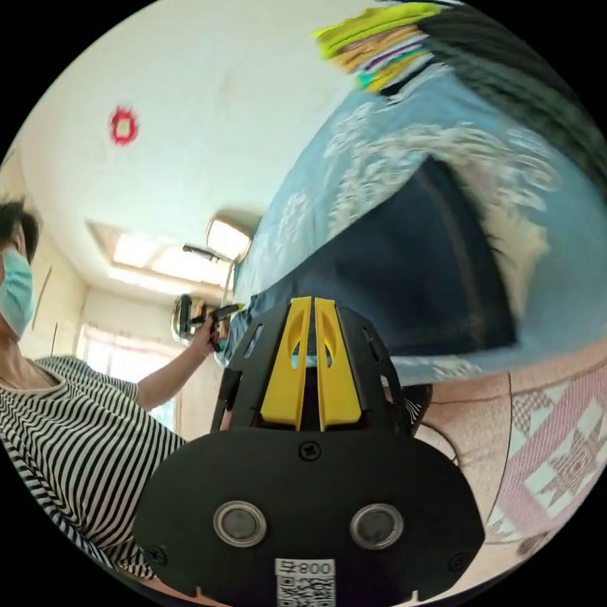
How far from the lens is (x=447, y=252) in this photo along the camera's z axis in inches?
8.29

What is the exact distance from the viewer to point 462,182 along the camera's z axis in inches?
7.61

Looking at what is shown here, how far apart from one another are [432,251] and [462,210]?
0.077 m

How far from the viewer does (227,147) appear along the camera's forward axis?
0.986 meters

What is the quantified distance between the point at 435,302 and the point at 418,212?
15.0 cm

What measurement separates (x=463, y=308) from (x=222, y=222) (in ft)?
6.450

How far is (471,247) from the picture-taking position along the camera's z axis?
0.585 ft

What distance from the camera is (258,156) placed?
107.7 cm

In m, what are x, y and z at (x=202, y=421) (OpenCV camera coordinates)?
(-2.514, 2.858, 3.782)

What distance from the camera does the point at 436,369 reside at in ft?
0.743

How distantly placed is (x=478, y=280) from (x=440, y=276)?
5.5 centimetres

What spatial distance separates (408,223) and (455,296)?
0.475ft

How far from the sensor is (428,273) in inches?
9.32

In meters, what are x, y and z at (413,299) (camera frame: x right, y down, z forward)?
(0.156, -0.007, 0.242)

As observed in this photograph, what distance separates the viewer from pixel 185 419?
3602 millimetres

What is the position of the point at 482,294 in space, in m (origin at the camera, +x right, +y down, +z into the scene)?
(0.214, -0.013, 0.165)

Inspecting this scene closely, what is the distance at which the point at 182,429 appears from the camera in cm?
347.9

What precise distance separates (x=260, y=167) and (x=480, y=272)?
1.480m
